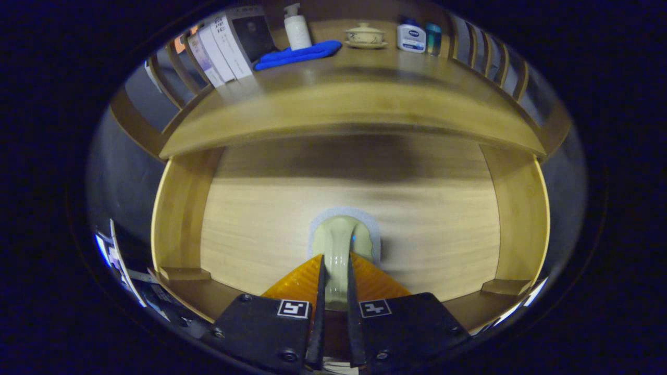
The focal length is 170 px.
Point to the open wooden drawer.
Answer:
[177, 209]

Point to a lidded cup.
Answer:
[365, 36]

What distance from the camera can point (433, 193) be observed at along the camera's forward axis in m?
0.21

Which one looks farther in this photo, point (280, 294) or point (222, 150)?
point (222, 150)

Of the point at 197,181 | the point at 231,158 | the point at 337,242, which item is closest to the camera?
the point at 337,242

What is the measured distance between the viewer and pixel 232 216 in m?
0.22

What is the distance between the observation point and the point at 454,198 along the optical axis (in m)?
0.20

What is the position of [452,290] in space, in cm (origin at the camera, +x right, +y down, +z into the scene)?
(15.5, 15.8, 14.3)

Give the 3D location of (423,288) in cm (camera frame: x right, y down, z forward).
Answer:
(10.8, 14.1, 15.4)

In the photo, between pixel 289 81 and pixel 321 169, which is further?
pixel 321 169

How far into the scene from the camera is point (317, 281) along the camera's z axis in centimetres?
9.3

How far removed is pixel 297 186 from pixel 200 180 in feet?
0.60

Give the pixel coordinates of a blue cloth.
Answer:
(299, 54)

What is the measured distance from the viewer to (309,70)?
156 millimetres

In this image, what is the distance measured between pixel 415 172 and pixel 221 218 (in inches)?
12.10

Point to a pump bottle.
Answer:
[297,28]

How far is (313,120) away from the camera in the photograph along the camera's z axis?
0.11 metres

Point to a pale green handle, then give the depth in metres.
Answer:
(336, 249), 0.130 metres

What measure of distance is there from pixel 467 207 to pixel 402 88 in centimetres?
20.4

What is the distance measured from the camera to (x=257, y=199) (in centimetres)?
22.5

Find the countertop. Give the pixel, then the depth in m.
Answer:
(354, 88), 0.123 m

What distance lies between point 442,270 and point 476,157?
0.23 metres

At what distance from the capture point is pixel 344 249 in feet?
0.43
